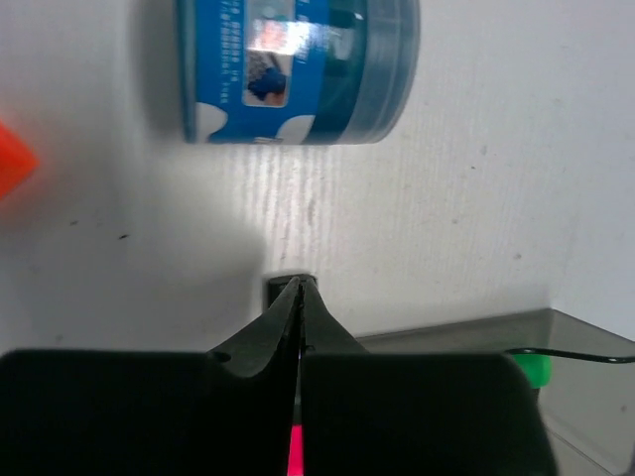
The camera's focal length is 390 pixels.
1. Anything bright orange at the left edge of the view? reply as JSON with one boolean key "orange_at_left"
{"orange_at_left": true}
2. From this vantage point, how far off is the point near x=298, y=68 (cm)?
approx. 10.8cm
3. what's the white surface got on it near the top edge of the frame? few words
a see-through tub with a blue label
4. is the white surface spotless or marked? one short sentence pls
The white surface is marked with small dark specks.
